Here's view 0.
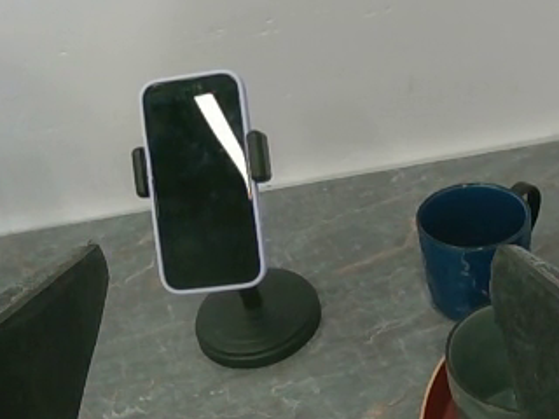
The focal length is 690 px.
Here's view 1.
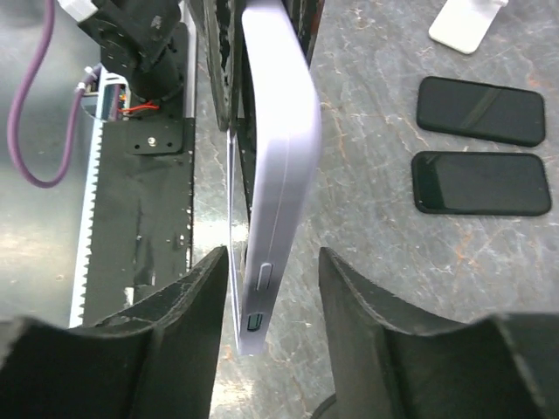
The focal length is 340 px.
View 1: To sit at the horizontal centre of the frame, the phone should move left.
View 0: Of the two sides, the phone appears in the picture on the left.
